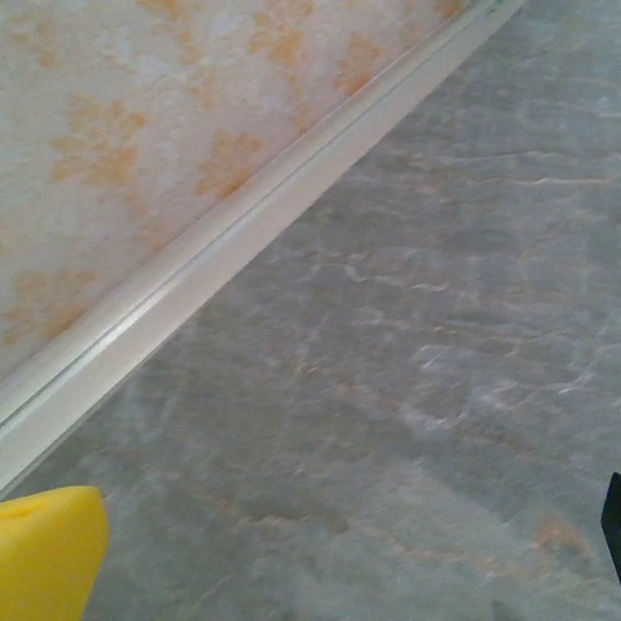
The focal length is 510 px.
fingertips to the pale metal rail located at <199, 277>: 18.5 cm
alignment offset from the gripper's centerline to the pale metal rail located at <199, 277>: left: 7.7 cm, down: 2.3 cm
